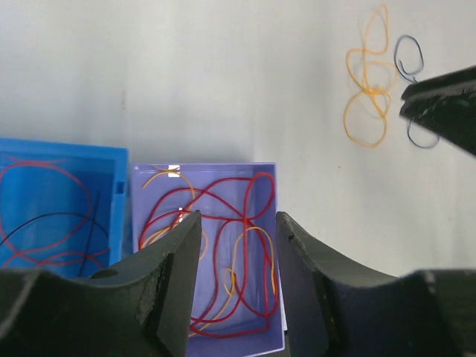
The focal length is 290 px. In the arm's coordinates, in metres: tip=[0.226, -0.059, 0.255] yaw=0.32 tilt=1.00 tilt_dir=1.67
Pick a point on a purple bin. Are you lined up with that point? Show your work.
Purple bin: pixel (256, 343)
Where the gripper would land if lowered straight down: (180, 209)
Offset right in the picture ≈ 0.090 m
Offset up in the picture ≈ -0.167 m
Picture right, in the arm's axes = (cos(yaw), sin(yaw)) = (cos(0.32), sin(0.32)) = (0.949, 0.315)
Picture up, in the arm's axes = (-sin(yaw), cos(yaw)) = (-0.315, 0.949)
Move = offset right × picture right + offset up × picture up = 0.090 × (0.949, 0.315) + (-0.167) × (-0.315, 0.949) = (0.138, -0.130) m
Target = tip + move = (0.226, -0.059) + (0.138, -0.130) = (0.364, -0.189) m
Length of the move = √(0.138² + (-0.130)²) = 0.190 m
Lined up (within 0.02 m)? 0.190 ≥ 0.02, so no
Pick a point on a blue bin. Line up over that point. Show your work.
Blue bin: pixel (63, 190)
Where the gripper would land if lowered straight down: (180, 209)
Offset right in the picture ≈ -0.136 m
Offset up in the picture ≈ 0.024 m
Picture right, in the arm's axes = (cos(yaw), sin(yaw)) = (cos(0.32), sin(0.32)) = (0.949, 0.315)
Picture up, in the arm's axes = (-sin(yaw), cos(yaw)) = (-0.315, 0.949)
Move = offset right × picture right + offset up × picture up = -0.136 × (0.949, 0.315) + 0.024 × (-0.315, 0.949) = (-0.137, -0.020) m
Target = tip + move = (0.226, -0.059) + (-0.137, -0.020) = (0.089, -0.079) m
Length of the move = √((-0.137)² + (-0.020)²) = 0.138 m
Lined up before the move (within 0.02 m)? 0.138 ≥ 0.02, so no
